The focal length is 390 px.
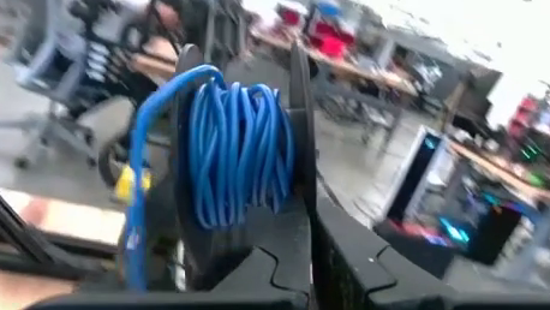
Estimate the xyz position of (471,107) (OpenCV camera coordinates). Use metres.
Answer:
(1.836, -0.446, 3.610)

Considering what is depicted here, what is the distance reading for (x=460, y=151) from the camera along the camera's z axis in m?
3.309

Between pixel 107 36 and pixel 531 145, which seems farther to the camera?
pixel 531 145

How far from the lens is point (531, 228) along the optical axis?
3.067m

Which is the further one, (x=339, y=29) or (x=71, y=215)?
(x=339, y=29)

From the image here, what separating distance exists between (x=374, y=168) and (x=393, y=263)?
4.561 meters

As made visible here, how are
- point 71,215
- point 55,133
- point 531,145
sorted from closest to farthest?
point 71,215, point 55,133, point 531,145

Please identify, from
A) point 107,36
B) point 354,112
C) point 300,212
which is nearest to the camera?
point 300,212

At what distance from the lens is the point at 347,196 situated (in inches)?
134.37

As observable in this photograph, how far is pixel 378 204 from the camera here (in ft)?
11.422

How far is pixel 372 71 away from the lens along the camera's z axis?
4.871m

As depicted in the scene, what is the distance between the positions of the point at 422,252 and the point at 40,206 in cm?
200.8

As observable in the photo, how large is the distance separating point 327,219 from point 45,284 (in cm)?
52.7

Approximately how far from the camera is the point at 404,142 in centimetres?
511.6

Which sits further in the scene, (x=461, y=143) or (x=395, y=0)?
(x=395, y=0)

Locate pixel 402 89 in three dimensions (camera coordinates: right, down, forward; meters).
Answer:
(1.612, -0.828, 4.872)

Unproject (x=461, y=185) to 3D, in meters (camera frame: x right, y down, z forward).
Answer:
(1.668, 0.272, 3.459)

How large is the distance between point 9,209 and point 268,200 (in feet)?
1.565

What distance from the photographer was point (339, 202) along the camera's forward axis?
3247 millimetres

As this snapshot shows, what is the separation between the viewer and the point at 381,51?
4946 mm

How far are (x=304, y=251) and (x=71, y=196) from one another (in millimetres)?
2312

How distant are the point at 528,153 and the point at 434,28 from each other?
212.7 centimetres

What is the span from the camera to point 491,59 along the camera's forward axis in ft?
14.794
